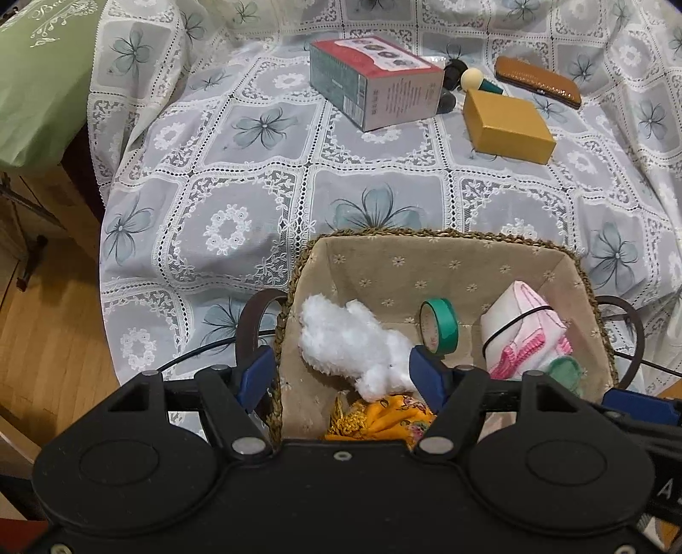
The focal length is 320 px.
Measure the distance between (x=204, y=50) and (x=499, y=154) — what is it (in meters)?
0.500

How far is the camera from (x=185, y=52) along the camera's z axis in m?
0.356

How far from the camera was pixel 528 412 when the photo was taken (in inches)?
2.55

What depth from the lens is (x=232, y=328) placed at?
27.5cm

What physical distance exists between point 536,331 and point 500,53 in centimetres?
49.2

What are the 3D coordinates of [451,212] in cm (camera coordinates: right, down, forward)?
(8.7, -5.2, 24.1)

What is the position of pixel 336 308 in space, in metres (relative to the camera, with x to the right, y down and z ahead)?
(-0.005, 0.020, 0.210)

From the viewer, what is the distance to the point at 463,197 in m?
0.245

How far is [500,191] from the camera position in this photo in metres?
0.246

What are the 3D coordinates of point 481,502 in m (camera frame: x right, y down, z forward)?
(0.024, 0.039, 0.041)

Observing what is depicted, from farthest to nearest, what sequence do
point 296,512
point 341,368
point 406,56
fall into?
point 406,56, point 341,368, point 296,512

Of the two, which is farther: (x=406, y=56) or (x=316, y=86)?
(x=316, y=86)

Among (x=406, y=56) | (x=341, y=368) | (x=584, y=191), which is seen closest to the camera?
(x=341, y=368)

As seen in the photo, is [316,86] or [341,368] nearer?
[341,368]

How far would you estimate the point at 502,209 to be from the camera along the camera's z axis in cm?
24.1

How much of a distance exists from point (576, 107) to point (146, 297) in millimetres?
640

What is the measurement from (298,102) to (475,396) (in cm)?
36.5

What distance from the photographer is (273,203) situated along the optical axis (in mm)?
250

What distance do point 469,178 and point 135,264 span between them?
310 millimetres

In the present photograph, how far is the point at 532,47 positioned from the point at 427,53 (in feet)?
0.624

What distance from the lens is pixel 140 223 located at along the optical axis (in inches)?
10.19

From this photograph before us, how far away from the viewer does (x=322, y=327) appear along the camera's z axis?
19.8 cm

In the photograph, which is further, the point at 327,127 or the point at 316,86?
the point at 316,86
